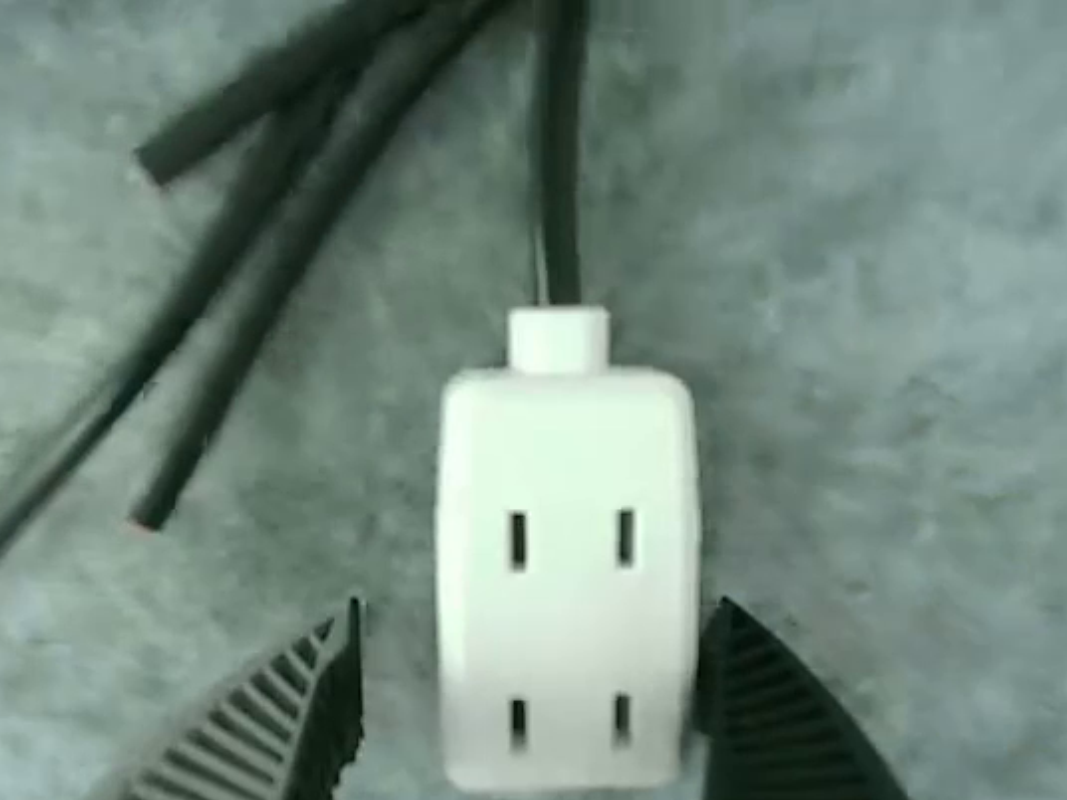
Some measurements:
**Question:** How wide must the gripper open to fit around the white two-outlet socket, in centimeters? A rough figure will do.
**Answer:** 3 centimetres or so.

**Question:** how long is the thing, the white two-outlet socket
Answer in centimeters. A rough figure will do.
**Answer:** 6 centimetres end to end.

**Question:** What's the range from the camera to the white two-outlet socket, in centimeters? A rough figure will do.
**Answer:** 11 centimetres, roughly.

